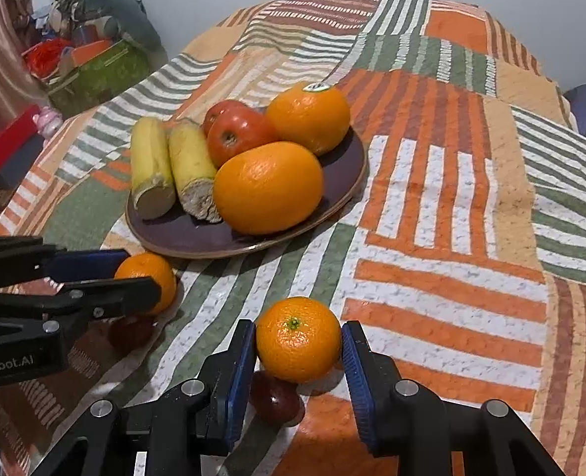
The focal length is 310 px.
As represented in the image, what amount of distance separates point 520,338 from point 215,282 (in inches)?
6.93

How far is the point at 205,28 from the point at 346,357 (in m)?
1.62

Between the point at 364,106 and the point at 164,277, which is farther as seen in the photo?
the point at 364,106

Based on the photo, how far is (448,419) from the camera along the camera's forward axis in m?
0.06

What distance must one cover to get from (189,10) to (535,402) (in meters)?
1.71

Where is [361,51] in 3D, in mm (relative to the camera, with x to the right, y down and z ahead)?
(101, -282, 392)

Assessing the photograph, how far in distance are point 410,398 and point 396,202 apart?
0.483 ft

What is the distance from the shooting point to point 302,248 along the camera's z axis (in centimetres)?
17.6

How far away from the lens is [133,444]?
0.191 feet

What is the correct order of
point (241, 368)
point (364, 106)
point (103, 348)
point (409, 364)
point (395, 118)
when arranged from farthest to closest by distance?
point (364, 106), point (395, 118), point (103, 348), point (409, 364), point (241, 368)

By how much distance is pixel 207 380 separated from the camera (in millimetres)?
80

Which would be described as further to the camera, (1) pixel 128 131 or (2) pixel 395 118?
(1) pixel 128 131

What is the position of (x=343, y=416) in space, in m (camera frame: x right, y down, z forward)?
(0.022, 0.077, 0.115)

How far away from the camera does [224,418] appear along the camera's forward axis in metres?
0.07

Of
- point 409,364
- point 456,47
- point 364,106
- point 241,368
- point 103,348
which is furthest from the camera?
point 456,47

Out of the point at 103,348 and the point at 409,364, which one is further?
the point at 103,348

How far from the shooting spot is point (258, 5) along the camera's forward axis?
0.50 metres

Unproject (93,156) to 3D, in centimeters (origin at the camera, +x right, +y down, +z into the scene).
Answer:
(-26.8, -11.4, 34.0)

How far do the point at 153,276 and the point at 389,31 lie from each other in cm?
50.5

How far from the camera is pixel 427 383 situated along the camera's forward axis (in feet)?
0.39

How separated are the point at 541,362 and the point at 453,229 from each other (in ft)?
0.33

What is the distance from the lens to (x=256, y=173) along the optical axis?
0.15 m

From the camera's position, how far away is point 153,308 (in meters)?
0.15
